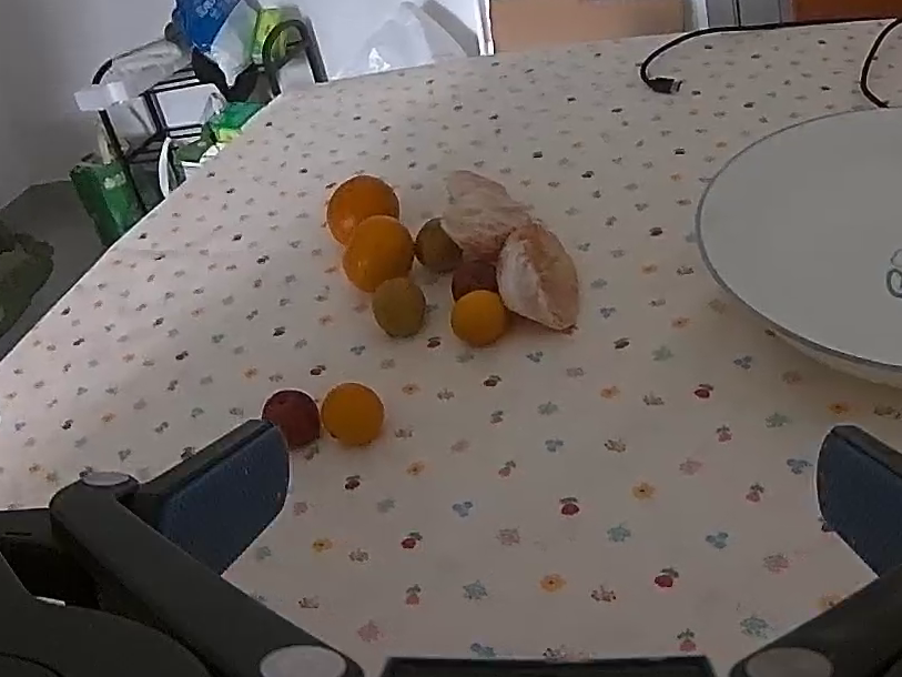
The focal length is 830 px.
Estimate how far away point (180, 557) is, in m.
0.07
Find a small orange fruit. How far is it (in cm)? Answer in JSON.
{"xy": [361, 196], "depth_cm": 45.3}
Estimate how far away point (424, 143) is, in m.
0.58
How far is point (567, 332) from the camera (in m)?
0.37
